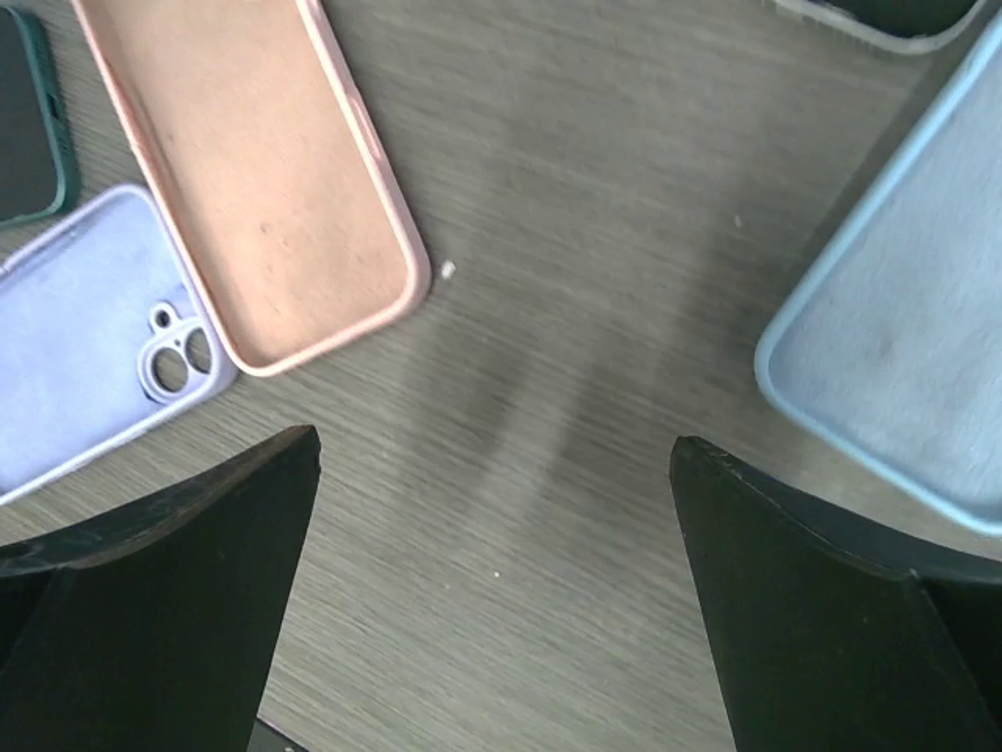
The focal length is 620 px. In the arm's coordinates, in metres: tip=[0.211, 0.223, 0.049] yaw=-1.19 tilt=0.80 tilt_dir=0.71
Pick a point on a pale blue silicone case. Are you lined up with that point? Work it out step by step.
Pale blue silicone case: at (901, 359)
Spot straight below the gripper: (531, 421)
Gap right in the image ≈ 0.094 m
Gap up in the image ≈ 0.023 m
Image right, in the arm's axes = (cos(yaw), sin(yaw)) = (cos(-1.19), sin(-1.19)) = (0.372, -0.928)
Image up, in the arm's axes = (-sin(yaw), cos(yaw)) = (0.928, 0.372)
Move = gap right · image right + gap up · image up = 0.094 · (0.372, -0.928) + 0.023 · (0.928, 0.372) = (0.056, -0.079) m
Goal = tip + move = (0.211, 0.223) + (0.056, -0.079) = (0.267, 0.144) m
Distance to move = √(0.056² + (-0.079)²) = 0.097 m
Lined up (within 0.02 m)? 0.097 ≥ 0.02, so no
